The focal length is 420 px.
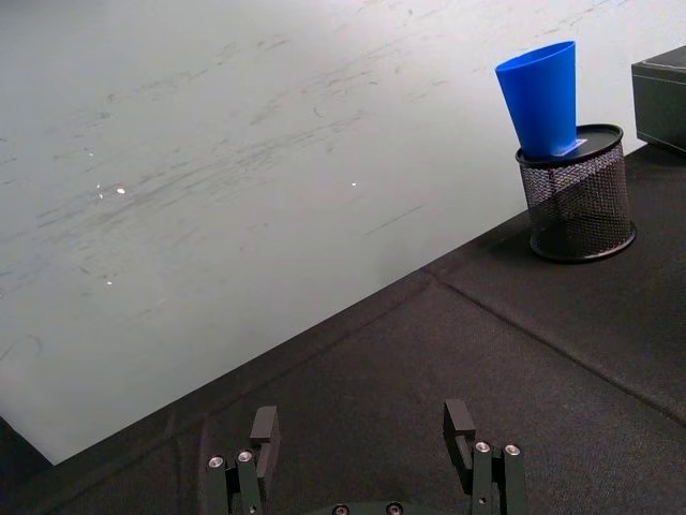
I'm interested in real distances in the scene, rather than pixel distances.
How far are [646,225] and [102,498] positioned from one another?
0.524 m

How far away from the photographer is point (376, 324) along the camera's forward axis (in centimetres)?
40.5

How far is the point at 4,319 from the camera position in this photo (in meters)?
0.603

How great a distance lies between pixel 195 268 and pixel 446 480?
0.519 metres

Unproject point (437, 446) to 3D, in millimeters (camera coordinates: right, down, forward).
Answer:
(59, 124, 267)

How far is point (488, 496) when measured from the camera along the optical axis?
12.9 cm

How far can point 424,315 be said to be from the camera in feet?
1.276

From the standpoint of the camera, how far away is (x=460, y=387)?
0.302m

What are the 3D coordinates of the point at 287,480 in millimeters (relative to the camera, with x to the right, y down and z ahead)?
(-39, 157, 288)

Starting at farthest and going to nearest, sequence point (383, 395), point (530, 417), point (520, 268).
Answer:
point (520, 268) > point (383, 395) > point (530, 417)

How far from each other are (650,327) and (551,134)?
0.169 m

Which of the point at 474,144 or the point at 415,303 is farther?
the point at 474,144

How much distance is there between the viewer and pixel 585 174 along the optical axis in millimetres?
338

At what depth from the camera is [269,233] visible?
0.677 metres

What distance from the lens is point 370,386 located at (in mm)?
337

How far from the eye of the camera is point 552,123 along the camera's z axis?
348mm

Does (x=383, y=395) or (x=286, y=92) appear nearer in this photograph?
(x=383, y=395)

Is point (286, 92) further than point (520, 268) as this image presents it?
Yes

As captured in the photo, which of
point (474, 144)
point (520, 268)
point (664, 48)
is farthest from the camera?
point (664, 48)

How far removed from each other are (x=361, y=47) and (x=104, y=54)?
351 millimetres

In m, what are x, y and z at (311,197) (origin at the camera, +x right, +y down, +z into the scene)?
(-0.054, -0.085, 0.680)

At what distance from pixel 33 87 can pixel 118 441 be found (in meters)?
0.447

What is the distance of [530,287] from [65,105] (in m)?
0.596
